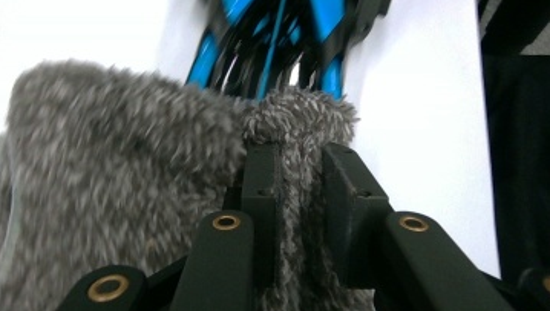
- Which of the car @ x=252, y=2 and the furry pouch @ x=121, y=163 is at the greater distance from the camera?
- the car
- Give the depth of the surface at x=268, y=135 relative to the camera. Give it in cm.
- 10 cm
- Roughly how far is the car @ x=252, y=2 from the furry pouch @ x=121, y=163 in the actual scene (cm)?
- 9 cm
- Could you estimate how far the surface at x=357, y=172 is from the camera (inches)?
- 3 in
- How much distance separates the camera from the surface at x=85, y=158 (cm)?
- 11 cm
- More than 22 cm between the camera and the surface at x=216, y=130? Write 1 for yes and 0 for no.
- 0
